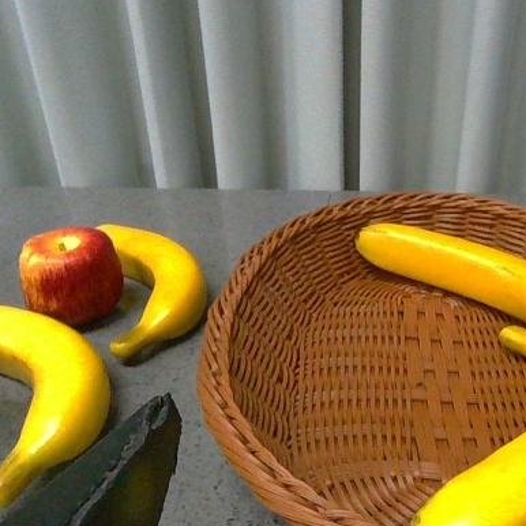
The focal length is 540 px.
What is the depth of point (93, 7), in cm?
58.0
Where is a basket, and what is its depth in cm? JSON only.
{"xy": [357, 383], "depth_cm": 32.4}
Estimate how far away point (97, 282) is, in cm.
38.3
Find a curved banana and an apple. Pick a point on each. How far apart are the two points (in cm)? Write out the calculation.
Curved banana: pixel (481, 273), depth: about 37.3 cm
Apple: pixel (70, 263), depth: about 36.8 cm
Difference across the image: about 28.1 cm
Depth difference = 37.3 - 36.8 = 0.5 cm
Distance = sqrt(difference across the image^2 + depth difference^2) = sqrt(28.1^2 + 0.5^2) = 28.1 cm
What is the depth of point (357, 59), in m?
0.592
